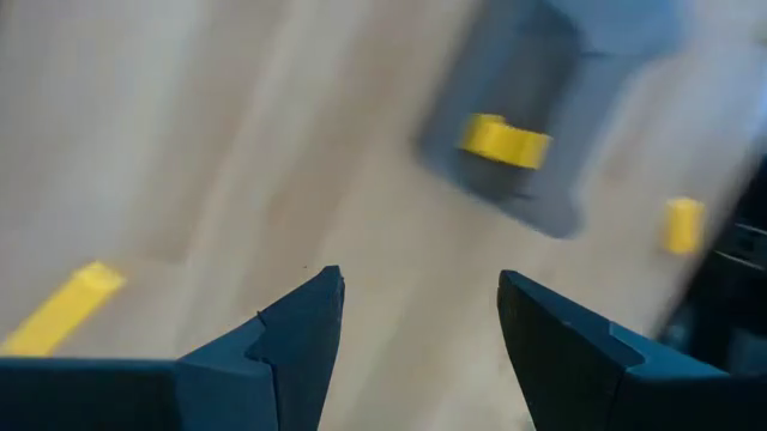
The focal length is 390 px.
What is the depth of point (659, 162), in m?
0.44
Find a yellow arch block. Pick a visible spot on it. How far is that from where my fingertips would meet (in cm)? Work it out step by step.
Where the fingertips would meet: at (423, 287), depth ≈ 11.0 cm
Yellow arch block: at (512, 145), depth ≈ 34.1 cm
Ahead = object depth - fingertip depth = 34.1 - 11.0 = 23.1 cm
Right of the fingertips ≈ 10.0 cm
Down from the fingertips ≈ -8.4 cm
Total distance = √(ahead² + right² + down²) = √(23.1² + 10.0² + (-8.4)²) = 26.5 cm
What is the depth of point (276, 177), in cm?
29.9
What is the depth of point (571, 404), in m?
0.07
